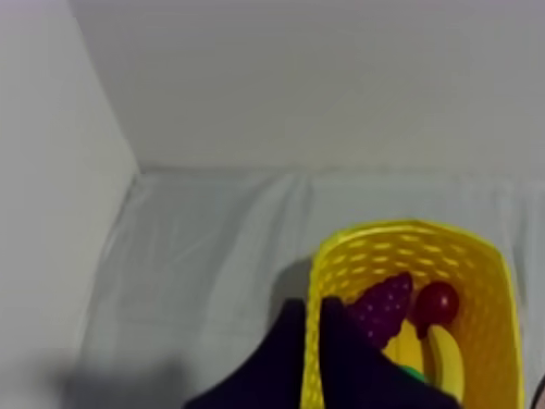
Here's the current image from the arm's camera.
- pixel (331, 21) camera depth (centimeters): 42.1
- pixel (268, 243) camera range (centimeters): 52.7
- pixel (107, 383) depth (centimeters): 43.8
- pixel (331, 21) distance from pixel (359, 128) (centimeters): 15.7
